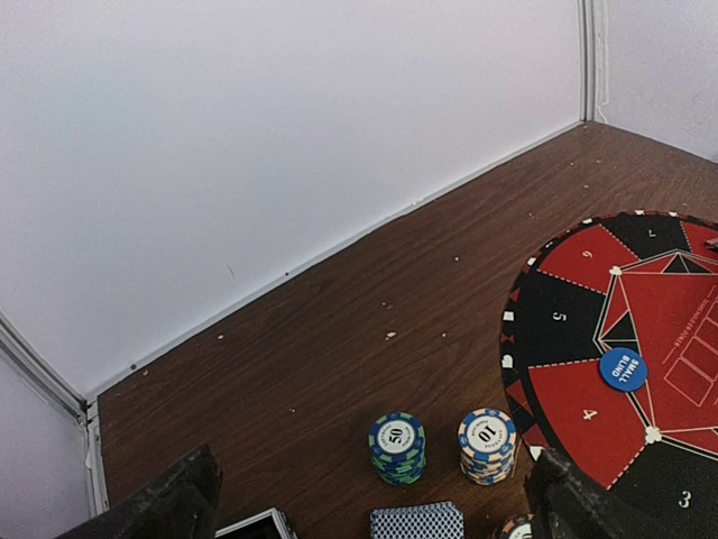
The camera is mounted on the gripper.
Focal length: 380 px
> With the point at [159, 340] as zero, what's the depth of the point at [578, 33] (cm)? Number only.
18.2
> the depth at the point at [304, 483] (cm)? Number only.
28.4
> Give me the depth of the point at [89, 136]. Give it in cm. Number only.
31.5
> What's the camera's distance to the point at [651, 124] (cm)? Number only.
65.0
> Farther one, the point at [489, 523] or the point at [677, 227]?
point at [677, 227]
